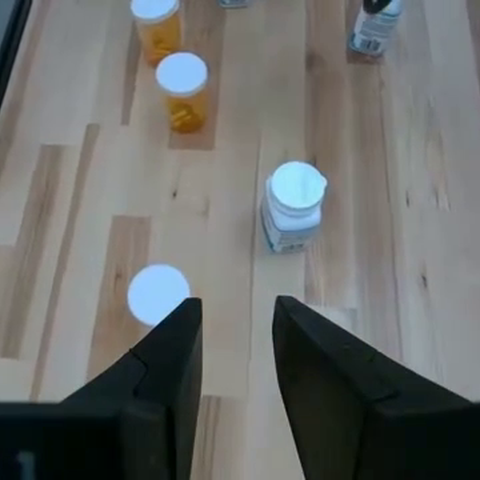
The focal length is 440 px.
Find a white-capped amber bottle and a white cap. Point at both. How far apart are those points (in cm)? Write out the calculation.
White-capped amber bottle: at (158, 26), depth: about 41.5 cm
White cap: at (182, 68), depth: about 38.5 cm
Offset across the image: about 5.9 cm
Depth offset = 41.5 - 38.5 = 3.0 cm
Distance = sqrt(offset across the image^2 + depth offset^2) = sqrt(5.9^2 + 3.0^2) = 6.6 cm
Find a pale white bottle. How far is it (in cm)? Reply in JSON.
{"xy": [291, 204], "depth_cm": 31.3}
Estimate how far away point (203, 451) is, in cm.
33.5
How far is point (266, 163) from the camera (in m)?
0.422
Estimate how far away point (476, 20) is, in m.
0.469
